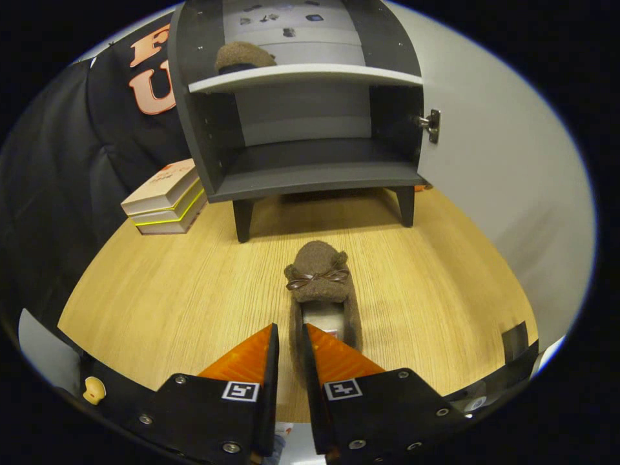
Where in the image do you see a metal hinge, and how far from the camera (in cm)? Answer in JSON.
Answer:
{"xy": [433, 124], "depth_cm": 21.8}

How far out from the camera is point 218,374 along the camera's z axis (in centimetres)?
7.2

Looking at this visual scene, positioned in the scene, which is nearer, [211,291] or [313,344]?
[313,344]

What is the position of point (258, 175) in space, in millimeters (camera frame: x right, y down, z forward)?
(-80, -104, 319)

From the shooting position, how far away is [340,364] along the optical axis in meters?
0.09

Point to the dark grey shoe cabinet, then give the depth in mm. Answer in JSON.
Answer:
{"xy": [312, 174], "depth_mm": 310}

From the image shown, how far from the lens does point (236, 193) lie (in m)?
0.28

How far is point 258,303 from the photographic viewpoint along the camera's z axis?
26.3 centimetres

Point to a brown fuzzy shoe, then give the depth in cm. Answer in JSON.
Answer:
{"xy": [320, 285], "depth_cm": 20.2}

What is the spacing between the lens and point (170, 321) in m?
0.23

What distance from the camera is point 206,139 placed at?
0.820ft

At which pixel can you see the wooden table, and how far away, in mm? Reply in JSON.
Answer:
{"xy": [157, 290], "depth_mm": 277}

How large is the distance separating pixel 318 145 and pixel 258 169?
0.569ft

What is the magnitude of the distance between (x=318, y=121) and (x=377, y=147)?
0.17 m

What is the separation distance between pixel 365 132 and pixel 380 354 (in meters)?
0.55

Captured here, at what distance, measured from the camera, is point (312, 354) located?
0.10 metres

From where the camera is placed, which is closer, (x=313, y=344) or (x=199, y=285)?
(x=313, y=344)

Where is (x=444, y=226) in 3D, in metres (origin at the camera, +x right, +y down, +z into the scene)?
(0.286, -0.018, 0.383)

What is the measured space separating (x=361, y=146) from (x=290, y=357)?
1.490 feet

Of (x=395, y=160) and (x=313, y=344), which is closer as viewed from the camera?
(x=313, y=344)

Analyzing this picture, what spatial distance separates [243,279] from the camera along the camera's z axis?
300 mm
